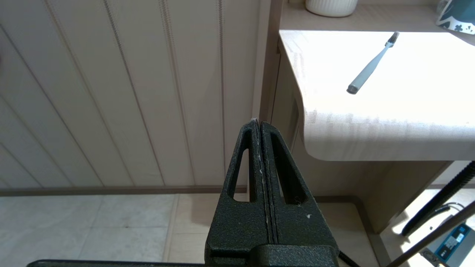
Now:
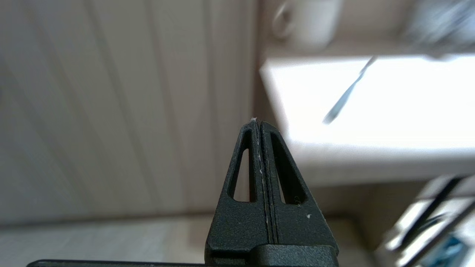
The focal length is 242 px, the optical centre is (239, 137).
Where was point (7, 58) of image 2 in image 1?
[1, 16]
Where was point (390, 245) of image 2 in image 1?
[396, 229]
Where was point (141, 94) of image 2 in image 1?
[145, 62]
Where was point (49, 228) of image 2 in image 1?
[56, 197]
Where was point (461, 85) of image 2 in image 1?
out of view
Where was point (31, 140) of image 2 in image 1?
[33, 108]
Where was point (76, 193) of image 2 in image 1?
[80, 164]
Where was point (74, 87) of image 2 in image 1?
[75, 52]
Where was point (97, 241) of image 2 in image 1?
[102, 212]
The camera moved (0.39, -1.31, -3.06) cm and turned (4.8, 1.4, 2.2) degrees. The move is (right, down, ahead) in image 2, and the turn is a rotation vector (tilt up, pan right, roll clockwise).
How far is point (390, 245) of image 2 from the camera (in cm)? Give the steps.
Match in image 1: (396, 229)
Lens distortion: small
Without the rotation = (396, 229) rotated by (-4.8, -1.4, -2.2) degrees = (397, 245)
Disparity in x = 397 − 390 = 7 px, too small to triangulate
Depth ≈ 93.8 cm
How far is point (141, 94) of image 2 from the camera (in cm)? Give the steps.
Match in image 1: (145, 62)
Lens distortion: small
Without the rotation = (145, 62) rotated by (-4.8, -1.4, -2.2) degrees = (138, 87)
Disparity in y = 87 − 94 = -7 px, too small to triangulate
Depth ≈ 63.7 cm
